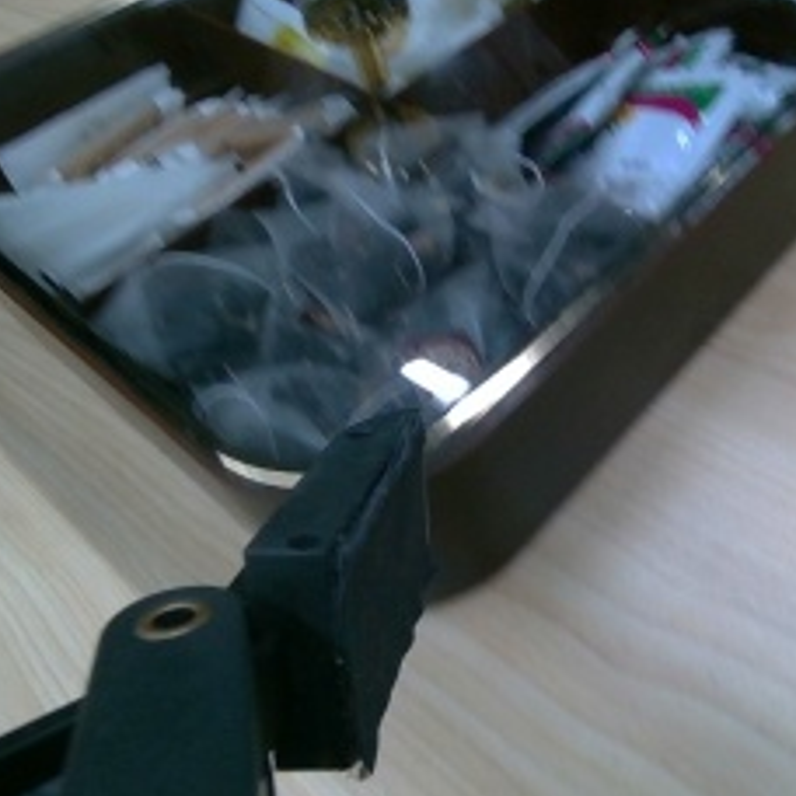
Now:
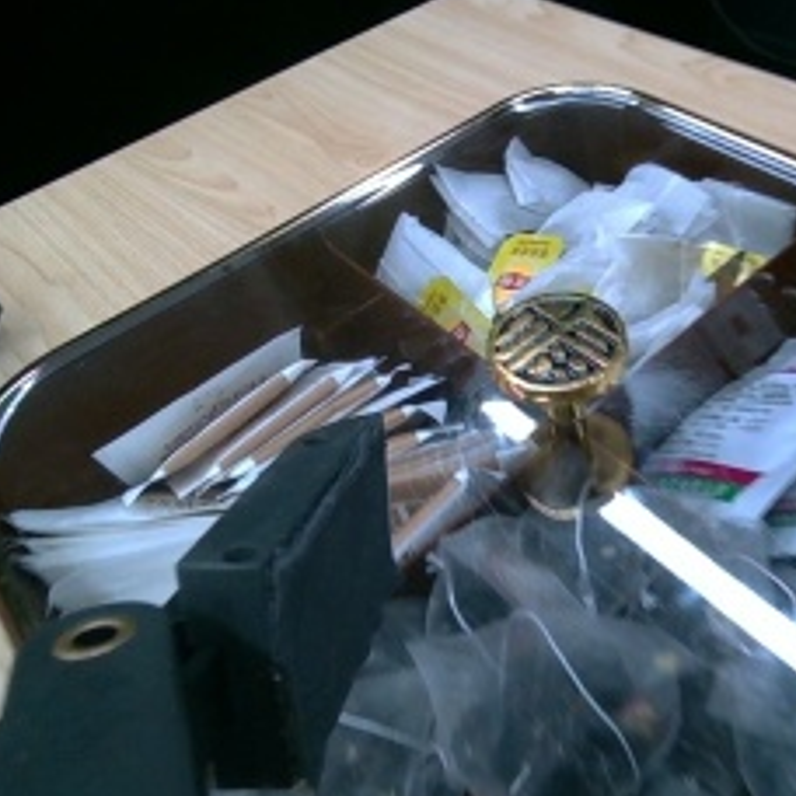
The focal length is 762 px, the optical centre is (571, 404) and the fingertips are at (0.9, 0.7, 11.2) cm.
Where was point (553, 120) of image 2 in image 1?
out of view
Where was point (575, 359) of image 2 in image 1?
[369, 15]
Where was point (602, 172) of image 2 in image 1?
out of view
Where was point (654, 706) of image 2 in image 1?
[435, 231]
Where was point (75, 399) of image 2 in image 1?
out of view
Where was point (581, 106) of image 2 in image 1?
out of view
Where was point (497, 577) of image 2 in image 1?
[325, 180]
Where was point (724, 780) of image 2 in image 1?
[484, 275]
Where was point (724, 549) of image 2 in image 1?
[487, 143]
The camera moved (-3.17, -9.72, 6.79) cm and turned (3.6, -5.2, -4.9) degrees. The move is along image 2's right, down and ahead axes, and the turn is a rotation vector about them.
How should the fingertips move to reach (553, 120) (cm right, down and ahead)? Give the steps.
Same point in image 1: out of view, so can't triangulate
Depth ≈ 29.8 cm
Right of the camera = (x - centre x) × depth / focal length = (553 - 571) × 29.8 / 762 = -0.7 cm
Down from the camera = (y - centre y) × depth / focal length = (120 - 404) × 29.8 / 762 = -11.1 cm
Offset = (right, down, depth) - fingertips = (-0.7, -11.1, 29.8) - (0.9, 0.7, 11.2) = (-1.6, -11.8, 18.6) cm
Between the fingers? no
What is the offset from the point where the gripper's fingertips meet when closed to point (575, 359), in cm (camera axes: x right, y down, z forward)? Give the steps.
Same point in image 1: (369, 15)
Lens distortion: small
With the camera's turn undone = (369, 15) rotated by (-3.6, 5.2, 4.9) degrees = (476, 68)
Shift in y = 68 - 359 = -291 px
Pixels from centre = 68 - 404 = -336 px
Depth = (focal length × move down - pixels from centre × move ahead) / shift = (762 × (-9.72) - (-336) × 6.79) / (-291) = (-7406.64 - (-2281.44)) / (-291) = -5125.2 / (-291) = 17.6 cm
Right of the camera = (x - centre x) × depth / focal length = (575 - 571) × 17.6 / 762 = 0.1 cm
Down from the camera = (y - centre y) × depth / focal length = (359 - 404) × 17.6 / 762 = -1.0 cm
Offset = (right, down, depth) - fingertips = (0.1, -1.0, 17.6) - (0.9, 0.7, 11.2) = (-0.8, -1.7, 6.4) cm
Between the fingers? no
